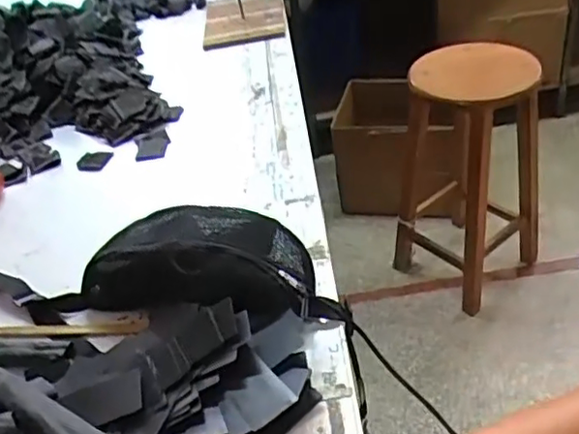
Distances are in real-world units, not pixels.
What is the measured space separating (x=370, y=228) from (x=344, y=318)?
4.338 ft

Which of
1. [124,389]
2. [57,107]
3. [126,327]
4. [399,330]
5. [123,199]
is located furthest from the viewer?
[399,330]

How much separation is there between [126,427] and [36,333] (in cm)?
21.6

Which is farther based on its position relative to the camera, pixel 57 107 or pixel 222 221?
pixel 57 107

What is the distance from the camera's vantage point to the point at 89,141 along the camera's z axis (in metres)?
1.05

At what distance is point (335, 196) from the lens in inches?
86.28

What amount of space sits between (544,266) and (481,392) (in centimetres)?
49.8

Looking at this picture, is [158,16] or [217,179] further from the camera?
[158,16]

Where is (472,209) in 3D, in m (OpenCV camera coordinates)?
(0.466, -0.018, 1.555)

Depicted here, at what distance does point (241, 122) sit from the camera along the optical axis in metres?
1.04

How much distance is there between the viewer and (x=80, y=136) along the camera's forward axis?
3.508 ft

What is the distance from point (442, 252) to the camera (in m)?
1.68

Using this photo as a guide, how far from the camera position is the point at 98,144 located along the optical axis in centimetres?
103.6

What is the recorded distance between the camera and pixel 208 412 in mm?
564

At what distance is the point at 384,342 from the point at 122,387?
1111 mm

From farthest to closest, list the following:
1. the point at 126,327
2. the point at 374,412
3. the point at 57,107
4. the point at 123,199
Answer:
the point at 374,412 > the point at 57,107 > the point at 123,199 > the point at 126,327

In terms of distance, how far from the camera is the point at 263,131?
100.6 cm

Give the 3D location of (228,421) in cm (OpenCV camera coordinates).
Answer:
(-5.5, 18.4, 54.9)

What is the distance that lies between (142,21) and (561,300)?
129.1 cm

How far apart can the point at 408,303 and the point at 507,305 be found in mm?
261

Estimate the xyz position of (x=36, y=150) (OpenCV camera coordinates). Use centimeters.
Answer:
(-43.9, -11.5, 106.1)

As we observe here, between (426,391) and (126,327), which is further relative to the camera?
(426,391)

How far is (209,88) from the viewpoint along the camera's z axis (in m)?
1.11
